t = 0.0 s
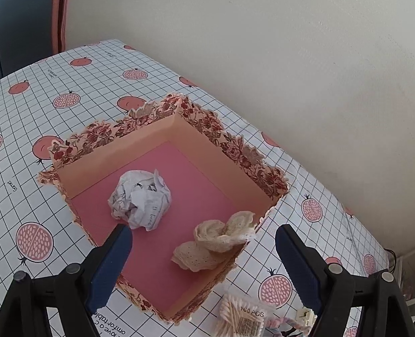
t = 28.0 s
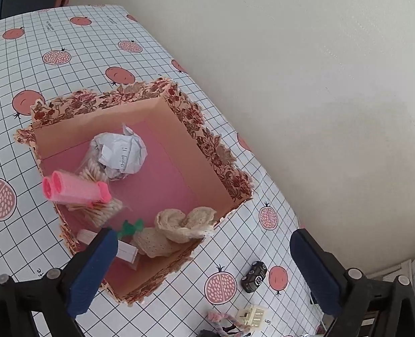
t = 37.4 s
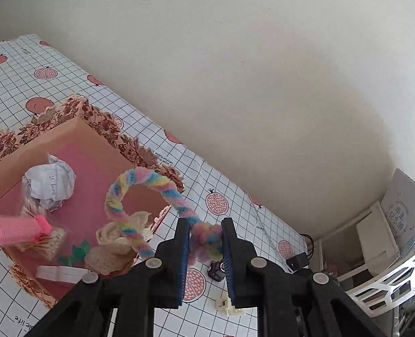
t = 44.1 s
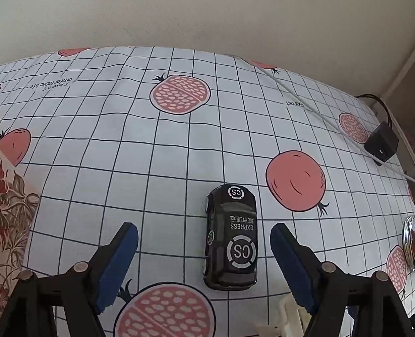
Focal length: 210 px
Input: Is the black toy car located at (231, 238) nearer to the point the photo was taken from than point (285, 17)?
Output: Yes
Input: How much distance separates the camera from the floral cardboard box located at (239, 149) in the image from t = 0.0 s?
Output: Roughly 0.305 m from the viewpoint.
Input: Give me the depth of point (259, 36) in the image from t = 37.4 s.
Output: 0.413 m.
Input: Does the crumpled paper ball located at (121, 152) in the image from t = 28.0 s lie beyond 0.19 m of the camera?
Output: Yes
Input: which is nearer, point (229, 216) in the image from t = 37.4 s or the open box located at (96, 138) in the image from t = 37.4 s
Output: The open box located at (96, 138) in the image from t = 37.4 s, it seems.
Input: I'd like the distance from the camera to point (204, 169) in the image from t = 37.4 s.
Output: Roughly 0.545 m.
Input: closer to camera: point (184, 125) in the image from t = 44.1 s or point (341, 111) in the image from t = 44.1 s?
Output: That would be point (184, 125) in the image from t = 44.1 s.
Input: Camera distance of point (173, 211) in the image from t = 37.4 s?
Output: Approximately 0.402 m.
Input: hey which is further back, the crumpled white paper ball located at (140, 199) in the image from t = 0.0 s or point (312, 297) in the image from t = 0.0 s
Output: The crumpled white paper ball located at (140, 199) in the image from t = 0.0 s, by depth.
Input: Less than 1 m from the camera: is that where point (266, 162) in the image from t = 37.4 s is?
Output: Yes
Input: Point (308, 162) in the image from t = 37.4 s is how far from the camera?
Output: The depth is 0.557 m.
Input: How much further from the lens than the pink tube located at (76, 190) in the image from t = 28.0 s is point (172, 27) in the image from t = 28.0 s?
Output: Around 0.419 m, I think.
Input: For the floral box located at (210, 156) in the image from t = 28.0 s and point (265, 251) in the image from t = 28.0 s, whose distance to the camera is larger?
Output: Point (265, 251) in the image from t = 28.0 s, I'd say.
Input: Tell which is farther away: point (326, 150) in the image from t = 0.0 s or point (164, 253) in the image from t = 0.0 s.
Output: Looks like point (326, 150) in the image from t = 0.0 s.
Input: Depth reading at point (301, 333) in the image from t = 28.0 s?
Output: Around 0.364 m.
